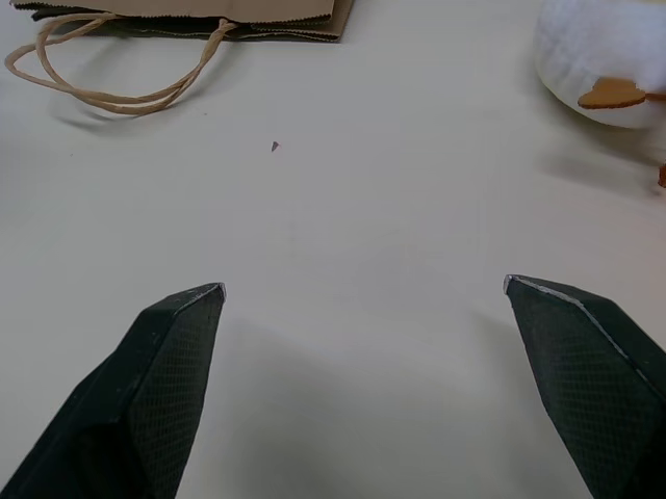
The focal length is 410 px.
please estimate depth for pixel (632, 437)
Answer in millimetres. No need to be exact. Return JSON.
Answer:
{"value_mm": 60}
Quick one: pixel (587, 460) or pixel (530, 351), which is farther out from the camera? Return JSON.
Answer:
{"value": "pixel (530, 351)"}
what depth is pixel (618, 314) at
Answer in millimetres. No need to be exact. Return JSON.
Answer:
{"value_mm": 70}
